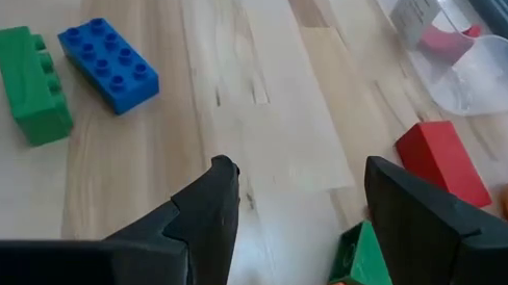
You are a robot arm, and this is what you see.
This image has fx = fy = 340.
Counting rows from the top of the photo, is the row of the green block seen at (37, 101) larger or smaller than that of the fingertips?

Smaller.

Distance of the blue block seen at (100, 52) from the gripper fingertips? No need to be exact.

~17 centimeters.

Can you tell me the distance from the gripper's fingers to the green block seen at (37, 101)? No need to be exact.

~15 centimeters.

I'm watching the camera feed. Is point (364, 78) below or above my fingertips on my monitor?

Above.

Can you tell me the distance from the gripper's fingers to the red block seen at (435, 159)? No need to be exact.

~15 centimeters.

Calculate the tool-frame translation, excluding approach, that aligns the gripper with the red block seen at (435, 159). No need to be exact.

10 centimeters to the right / 5 centimeters down.

